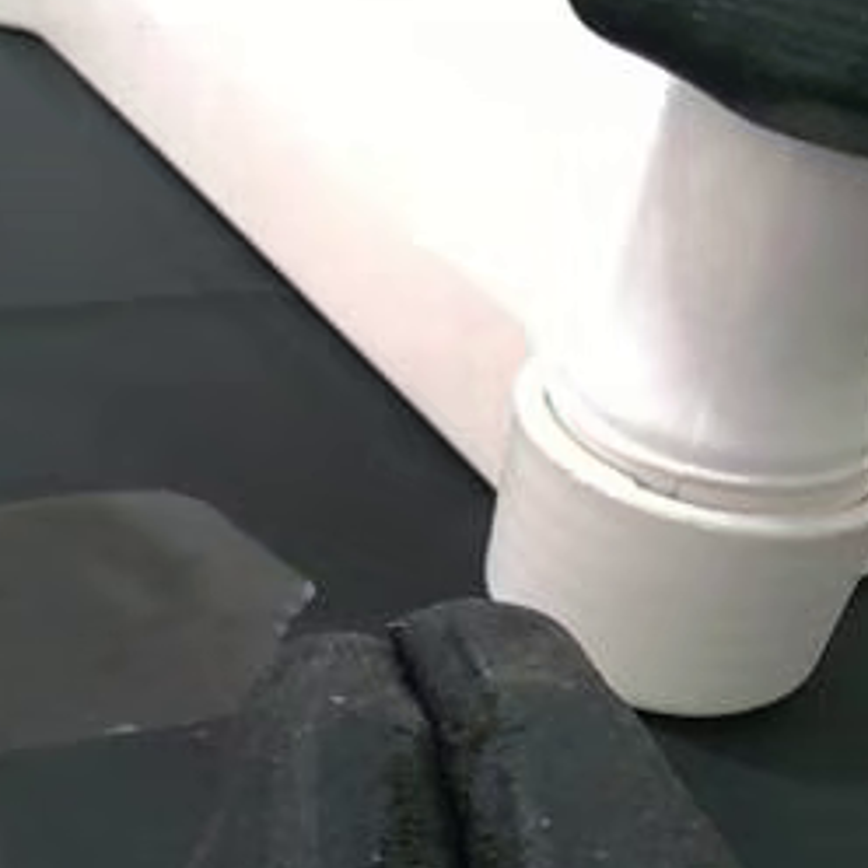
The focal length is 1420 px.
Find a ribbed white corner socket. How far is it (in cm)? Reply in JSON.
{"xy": [701, 610], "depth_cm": 17.6}
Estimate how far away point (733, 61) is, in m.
0.13
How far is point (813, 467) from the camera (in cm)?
16.8
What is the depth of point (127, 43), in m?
0.34
